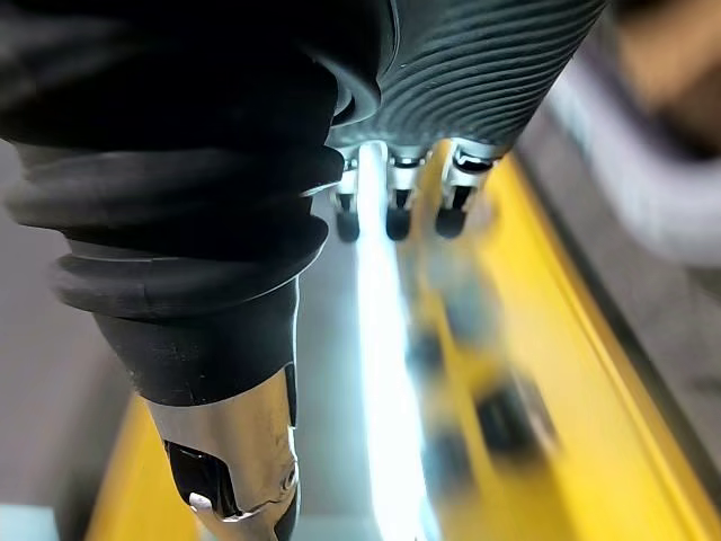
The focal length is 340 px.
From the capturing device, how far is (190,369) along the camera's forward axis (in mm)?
64

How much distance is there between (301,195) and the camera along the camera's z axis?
0.199ft

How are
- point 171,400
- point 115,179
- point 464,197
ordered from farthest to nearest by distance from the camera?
point 464,197 → point 171,400 → point 115,179

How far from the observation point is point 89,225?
49mm

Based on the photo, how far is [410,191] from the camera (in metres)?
0.16

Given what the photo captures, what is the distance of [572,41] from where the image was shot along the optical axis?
0.07 meters

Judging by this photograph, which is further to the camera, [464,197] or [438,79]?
[464,197]

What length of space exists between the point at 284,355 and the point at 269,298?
0.051ft

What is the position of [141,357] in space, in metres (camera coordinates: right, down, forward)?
(-0.039, 0.014, 0.062)

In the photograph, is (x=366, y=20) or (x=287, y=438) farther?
(x=287, y=438)

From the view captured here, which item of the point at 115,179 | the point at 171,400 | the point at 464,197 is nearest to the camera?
the point at 115,179

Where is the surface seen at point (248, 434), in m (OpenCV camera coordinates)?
(-0.023, 0.034, 0.076)

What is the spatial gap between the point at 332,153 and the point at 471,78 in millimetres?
35

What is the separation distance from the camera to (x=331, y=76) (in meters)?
0.05

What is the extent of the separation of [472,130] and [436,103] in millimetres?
18

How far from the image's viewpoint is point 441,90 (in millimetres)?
74

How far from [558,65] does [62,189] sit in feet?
0.31

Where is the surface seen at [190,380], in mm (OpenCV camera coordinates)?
(-31, 19, 65)

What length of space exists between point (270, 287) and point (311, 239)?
0.50 inches

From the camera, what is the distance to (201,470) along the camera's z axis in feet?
0.25

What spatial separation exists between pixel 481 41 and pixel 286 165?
4.3 centimetres

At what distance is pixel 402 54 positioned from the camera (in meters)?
0.06
